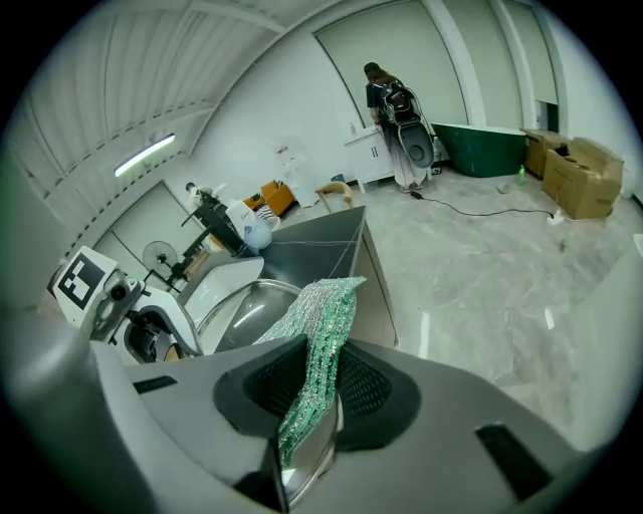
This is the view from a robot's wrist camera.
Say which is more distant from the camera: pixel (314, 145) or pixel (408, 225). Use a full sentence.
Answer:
Of pixel (314, 145) and pixel (408, 225), the camera is farther from pixel (314, 145).
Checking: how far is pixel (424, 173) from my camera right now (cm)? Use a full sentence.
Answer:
Along the camera's viewing axis, pixel (424, 173) is 150 centimetres out.
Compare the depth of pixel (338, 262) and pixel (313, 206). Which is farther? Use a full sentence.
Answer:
Of pixel (338, 262) and pixel (313, 206), the one with the larger depth is pixel (313, 206).
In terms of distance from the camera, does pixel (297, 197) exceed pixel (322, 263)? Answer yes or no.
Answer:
yes
